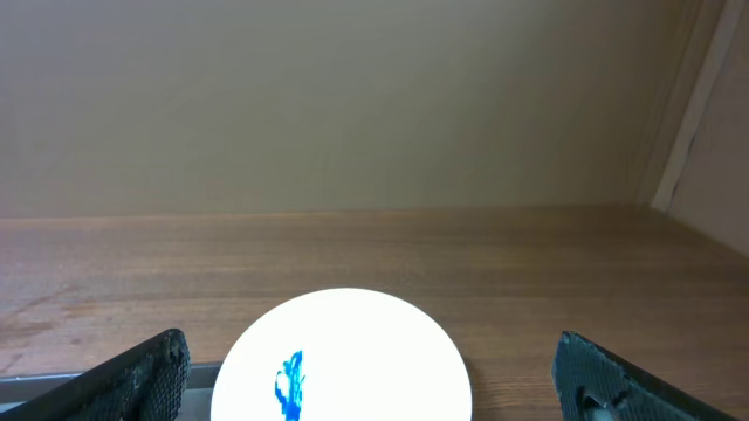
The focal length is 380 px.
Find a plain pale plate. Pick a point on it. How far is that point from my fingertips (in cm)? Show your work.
Where the fingertips would meet: at (370, 348), depth ≈ 9.5 cm
Plain pale plate: at (383, 367), depth ≈ 30.9 cm
Forward = object depth - fingertip depth = 30.9 - 9.5 = 21.4 cm
Right of the fingertips ≈ 1.0 cm
Down from the fingertips ≈ 9.5 cm
Straight-line distance = √(forward² + right² + down²) = √(21.4² + 1.0² + 9.5²) = 23.4 cm
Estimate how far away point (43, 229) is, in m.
0.556
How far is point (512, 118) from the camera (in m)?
0.593
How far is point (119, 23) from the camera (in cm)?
49.2
